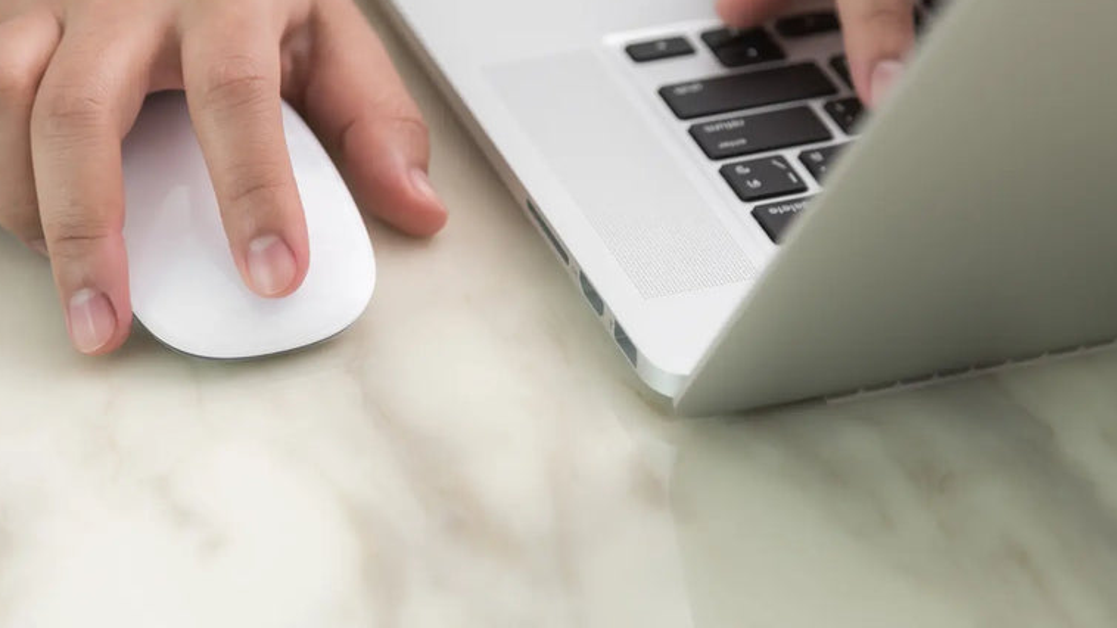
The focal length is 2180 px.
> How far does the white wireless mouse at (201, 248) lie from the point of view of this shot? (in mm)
I'd estimate 495 millimetres.
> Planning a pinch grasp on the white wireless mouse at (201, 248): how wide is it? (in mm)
Best guess: 59 millimetres.
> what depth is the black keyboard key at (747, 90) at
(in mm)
I'd estimate 546 millimetres.
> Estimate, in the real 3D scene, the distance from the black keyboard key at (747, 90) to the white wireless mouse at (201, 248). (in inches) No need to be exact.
Close to 6 inches.
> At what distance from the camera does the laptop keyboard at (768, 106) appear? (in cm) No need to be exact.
The camera is 54 centimetres from the laptop keyboard at (768, 106).
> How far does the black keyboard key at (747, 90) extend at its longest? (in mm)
43 millimetres or so.
